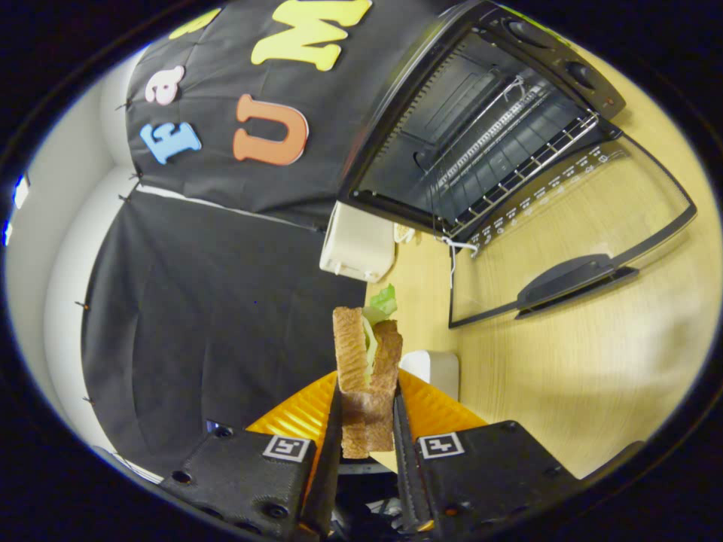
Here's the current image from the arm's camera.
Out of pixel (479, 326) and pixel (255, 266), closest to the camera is pixel (479, 326).
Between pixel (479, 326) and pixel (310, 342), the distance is 67.8 cm.
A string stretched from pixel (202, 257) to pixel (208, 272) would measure 8.2 cm.
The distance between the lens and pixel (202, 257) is 79.5 cm.
